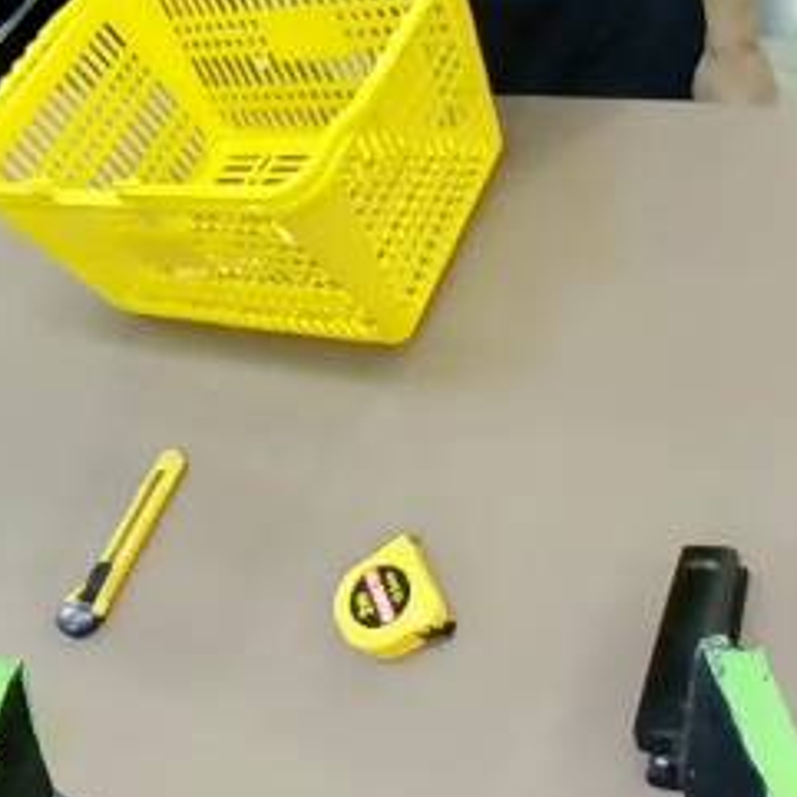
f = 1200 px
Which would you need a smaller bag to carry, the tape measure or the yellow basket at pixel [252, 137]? the tape measure
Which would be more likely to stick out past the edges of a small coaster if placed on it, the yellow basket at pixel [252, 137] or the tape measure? the yellow basket
